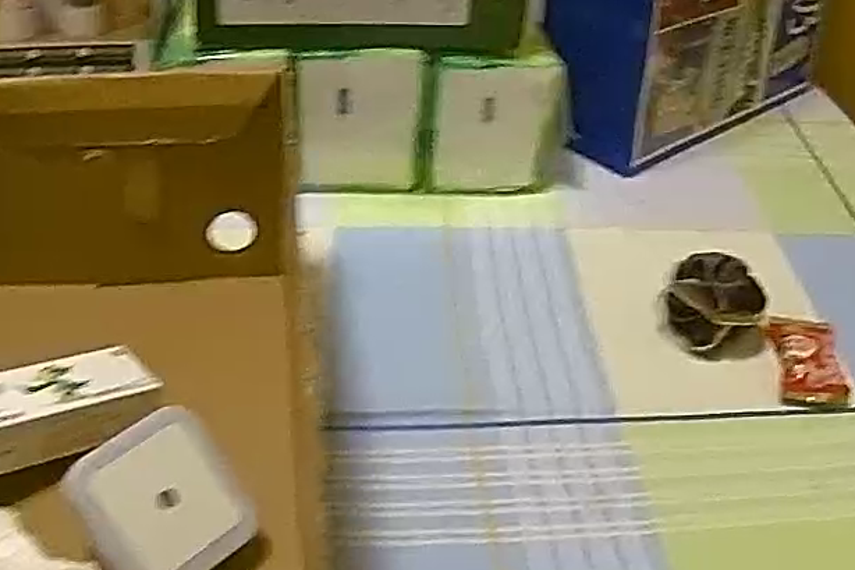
Which way should a virtual pan shift the view, left or right, so that the long white-green carton at (21, 414) drifts toward the edge? right
Suppose you trimmed away the left half of the picture. Would most of the red snack packet at (808, 361) remain? yes
To get the dark scrunchie out of the picture by the longest sideways route, do I slide it right or left? left
Would the test x > width / 2 evaluate to true for the long white-green carton at (21, 414)? no
